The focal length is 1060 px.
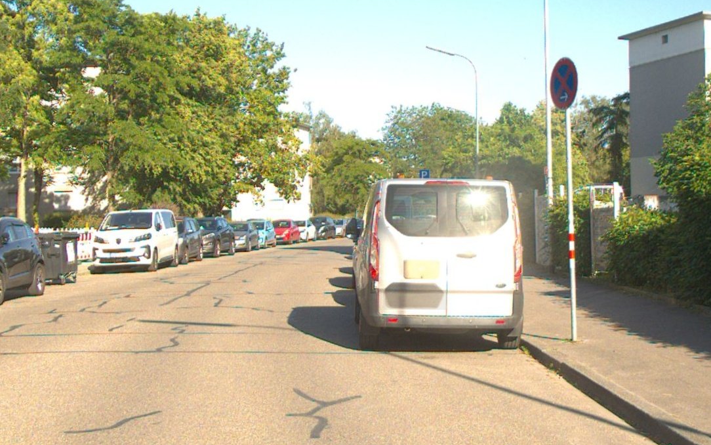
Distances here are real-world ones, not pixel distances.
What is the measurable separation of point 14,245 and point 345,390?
1359cm

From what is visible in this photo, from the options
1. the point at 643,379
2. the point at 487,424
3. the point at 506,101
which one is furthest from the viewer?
the point at 506,101

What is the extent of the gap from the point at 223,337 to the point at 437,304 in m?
3.23

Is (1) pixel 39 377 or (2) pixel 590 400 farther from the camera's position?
(1) pixel 39 377

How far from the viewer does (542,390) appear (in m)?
9.50

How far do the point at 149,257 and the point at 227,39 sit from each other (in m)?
44.1

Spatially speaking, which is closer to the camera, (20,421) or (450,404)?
(20,421)

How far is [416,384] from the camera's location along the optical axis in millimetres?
9978

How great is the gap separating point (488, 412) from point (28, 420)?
3616 mm

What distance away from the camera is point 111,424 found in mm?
8031

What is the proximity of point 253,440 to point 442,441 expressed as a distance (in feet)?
4.34

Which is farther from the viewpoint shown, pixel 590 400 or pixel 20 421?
pixel 590 400

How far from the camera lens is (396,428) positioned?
787cm

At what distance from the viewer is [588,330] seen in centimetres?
1334

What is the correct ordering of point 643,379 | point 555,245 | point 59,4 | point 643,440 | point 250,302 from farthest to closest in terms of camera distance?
point 59,4 > point 555,245 > point 250,302 > point 643,379 > point 643,440

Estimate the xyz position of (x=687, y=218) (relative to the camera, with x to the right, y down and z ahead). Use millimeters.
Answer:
(4909, -50, 15708)

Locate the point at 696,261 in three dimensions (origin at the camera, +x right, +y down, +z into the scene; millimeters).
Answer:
(4951, 544, 15440)

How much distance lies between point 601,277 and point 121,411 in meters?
14.6

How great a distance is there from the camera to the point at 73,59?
5368 centimetres

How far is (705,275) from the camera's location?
15319mm

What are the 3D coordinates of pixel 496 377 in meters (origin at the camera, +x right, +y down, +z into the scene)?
(1.37, 1.44, 10.38)

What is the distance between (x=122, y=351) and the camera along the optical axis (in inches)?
488

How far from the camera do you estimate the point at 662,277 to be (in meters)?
18.4
